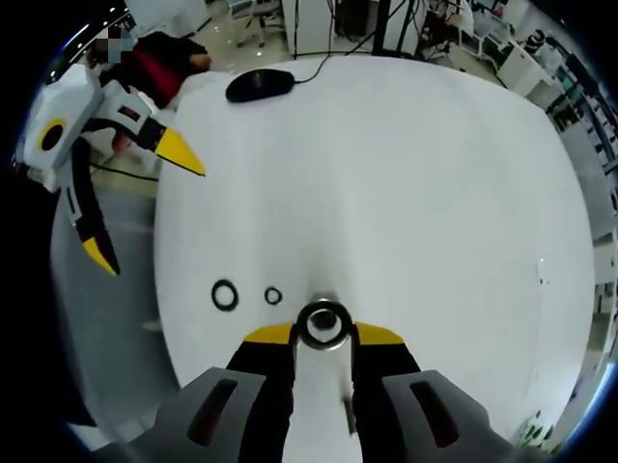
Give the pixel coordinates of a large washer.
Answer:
(322,323)

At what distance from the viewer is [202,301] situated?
20.2cm

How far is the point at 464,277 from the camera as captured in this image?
0.625ft

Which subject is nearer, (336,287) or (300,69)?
(336,287)

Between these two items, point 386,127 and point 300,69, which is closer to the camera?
point 386,127

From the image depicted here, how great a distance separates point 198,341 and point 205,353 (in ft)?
0.053

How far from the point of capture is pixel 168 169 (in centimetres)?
24.4

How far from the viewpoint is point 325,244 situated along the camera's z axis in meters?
0.208

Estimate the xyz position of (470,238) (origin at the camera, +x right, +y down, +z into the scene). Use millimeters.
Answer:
(190, 3, 199)

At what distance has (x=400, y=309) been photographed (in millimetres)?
190

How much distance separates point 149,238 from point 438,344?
0.408 meters

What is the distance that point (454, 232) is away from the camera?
20.2cm

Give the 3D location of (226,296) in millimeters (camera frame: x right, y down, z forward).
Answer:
(-97, 66, 202)

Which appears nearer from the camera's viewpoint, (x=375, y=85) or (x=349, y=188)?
(x=349, y=188)

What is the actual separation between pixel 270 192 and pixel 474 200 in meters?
0.260

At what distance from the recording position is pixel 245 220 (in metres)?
0.218

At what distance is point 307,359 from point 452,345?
0.168 m

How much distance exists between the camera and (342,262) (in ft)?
0.667
